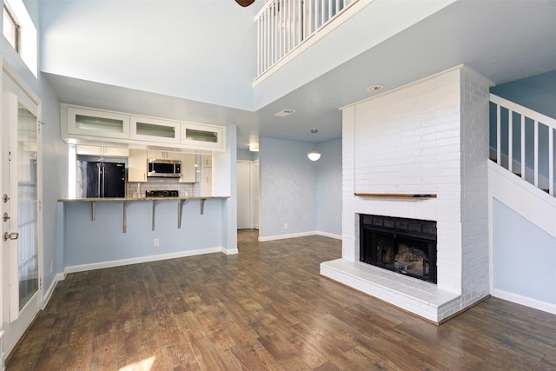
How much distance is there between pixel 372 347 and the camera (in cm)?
201

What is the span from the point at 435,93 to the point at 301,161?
4.05m

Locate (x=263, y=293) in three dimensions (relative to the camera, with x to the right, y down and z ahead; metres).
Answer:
(-0.17, 1.26, 3.07)

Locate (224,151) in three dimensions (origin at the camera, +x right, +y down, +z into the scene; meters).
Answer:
(-1.04, -0.66, 5.10)

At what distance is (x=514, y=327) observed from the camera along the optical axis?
7.49 feet

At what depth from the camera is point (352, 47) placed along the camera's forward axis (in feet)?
7.88

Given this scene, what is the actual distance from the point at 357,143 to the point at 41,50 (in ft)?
12.4

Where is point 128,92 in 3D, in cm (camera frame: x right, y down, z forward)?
(-187, -116, 327)

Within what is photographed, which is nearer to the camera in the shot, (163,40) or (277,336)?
(277,336)

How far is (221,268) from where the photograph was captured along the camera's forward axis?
13.2ft

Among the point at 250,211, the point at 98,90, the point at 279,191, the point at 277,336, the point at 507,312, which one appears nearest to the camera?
the point at 277,336

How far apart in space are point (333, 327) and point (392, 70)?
253cm

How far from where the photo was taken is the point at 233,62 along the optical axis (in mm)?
3869

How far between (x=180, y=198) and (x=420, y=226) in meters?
3.64

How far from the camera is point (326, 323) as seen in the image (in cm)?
237

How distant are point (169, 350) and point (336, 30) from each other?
10.4 ft

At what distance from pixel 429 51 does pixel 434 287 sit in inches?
91.8

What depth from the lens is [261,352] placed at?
6.43 feet

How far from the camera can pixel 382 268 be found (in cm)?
344

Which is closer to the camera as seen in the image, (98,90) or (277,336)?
(277,336)

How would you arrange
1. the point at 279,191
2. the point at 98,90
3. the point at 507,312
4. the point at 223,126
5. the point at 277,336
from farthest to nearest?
1. the point at 279,191
2. the point at 223,126
3. the point at 98,90
4. the point at 507,312
5. the point at 277,336

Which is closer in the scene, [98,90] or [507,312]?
[507,312]

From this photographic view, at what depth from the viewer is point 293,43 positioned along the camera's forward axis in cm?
335
